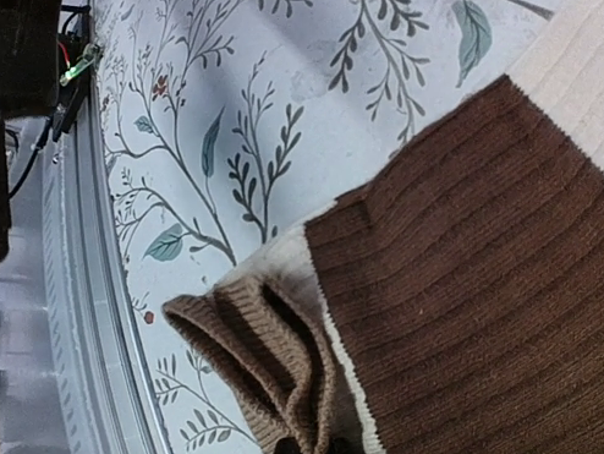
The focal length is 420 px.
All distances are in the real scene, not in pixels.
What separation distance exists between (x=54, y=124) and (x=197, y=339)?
1.152 ft

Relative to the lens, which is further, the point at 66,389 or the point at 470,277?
the point at 66,389

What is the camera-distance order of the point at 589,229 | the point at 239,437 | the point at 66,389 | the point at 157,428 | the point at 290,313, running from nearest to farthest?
the point at 589,229 → the point at 290,313 → the point at 239,437 → the point at 157,428 → the point at 66,389

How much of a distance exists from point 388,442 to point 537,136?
68 mm

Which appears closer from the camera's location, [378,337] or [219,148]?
[378,337]

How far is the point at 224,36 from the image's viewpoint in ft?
0.567

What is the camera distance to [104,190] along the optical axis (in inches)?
9.22

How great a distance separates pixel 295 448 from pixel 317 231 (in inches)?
1.98

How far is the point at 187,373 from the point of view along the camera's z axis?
0.143 meters

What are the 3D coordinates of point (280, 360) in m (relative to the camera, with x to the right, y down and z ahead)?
(-0.005, 0.031, 0.095)

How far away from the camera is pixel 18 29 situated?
7.3 cm

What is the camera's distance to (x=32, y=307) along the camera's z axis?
32.0cm

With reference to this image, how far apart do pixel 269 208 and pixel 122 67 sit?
0.209 metres

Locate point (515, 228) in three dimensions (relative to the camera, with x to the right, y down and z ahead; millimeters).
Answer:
(40, 0, 71)

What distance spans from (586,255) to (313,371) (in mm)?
62

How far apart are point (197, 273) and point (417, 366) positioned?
3.81 inches

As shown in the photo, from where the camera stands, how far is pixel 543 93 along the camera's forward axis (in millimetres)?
76

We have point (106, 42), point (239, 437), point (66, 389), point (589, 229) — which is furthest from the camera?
point (106, 42)

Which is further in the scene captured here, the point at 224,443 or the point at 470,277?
the point at 224,443

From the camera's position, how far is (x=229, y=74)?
16.3 cm

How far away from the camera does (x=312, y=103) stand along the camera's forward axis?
0.126m

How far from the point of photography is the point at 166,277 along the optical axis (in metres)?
0.164

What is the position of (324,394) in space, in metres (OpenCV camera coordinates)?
(0.005, 0.036, 0.086)
